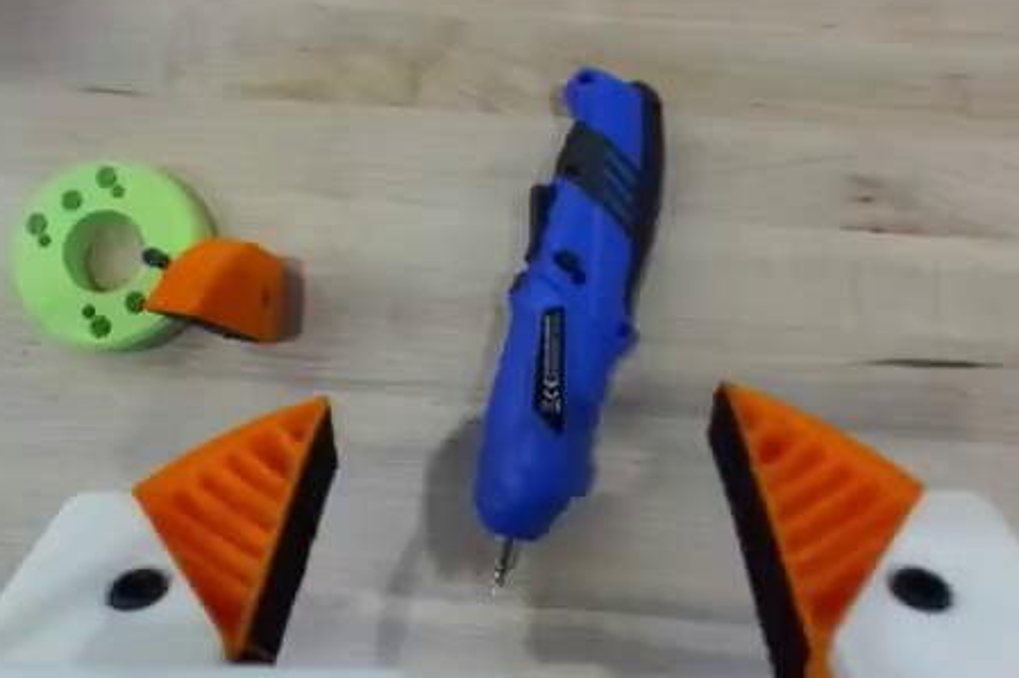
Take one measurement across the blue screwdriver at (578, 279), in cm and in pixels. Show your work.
Actual span ~ 20.1 cm
Endpoints: (526, 541), (619, 78)
Apparent span = sqrt((619 - 526)**2 + (541 - 78)**2) = 472 px
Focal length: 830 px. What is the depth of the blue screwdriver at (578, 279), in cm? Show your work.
Depth = focal length * actual span / apparent span = 830 * 20.1 / 472 = 35.3 cm
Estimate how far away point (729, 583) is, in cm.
36.9
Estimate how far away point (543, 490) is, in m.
0.335
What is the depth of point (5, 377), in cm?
39.4
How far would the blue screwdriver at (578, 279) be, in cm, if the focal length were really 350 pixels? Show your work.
Depth = focal length * actual span / apparent span = 350 * 20.1 / 472 = 14.9 cm
